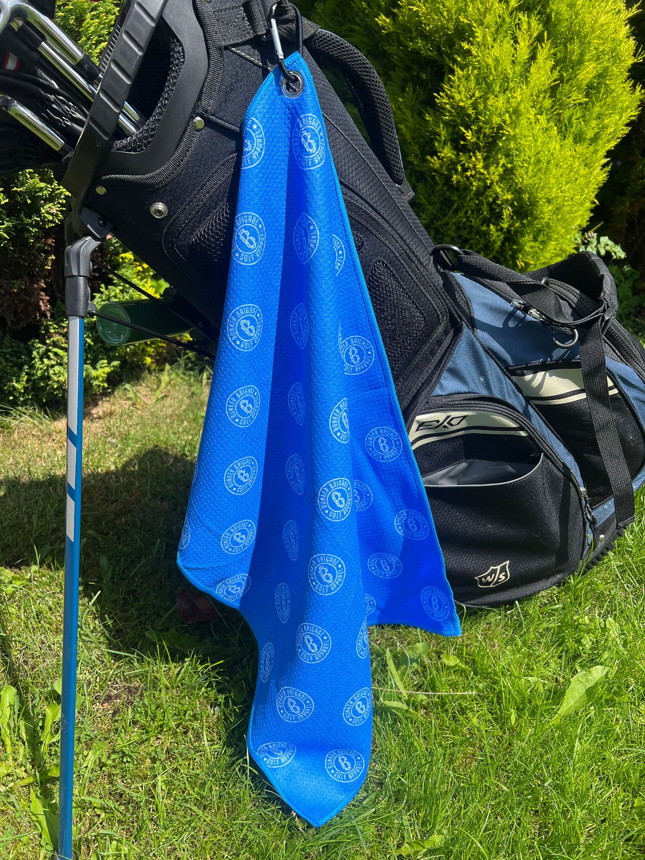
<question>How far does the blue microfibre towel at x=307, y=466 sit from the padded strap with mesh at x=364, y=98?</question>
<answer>352 millimetres</answer>
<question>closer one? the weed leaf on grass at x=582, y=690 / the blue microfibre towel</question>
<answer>The blue microfibre towel</answer>
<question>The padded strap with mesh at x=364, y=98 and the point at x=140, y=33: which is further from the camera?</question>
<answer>The padded strap with mesh at x=364, y=98</answer>
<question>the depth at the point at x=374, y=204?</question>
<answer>838 millimetres</answer>
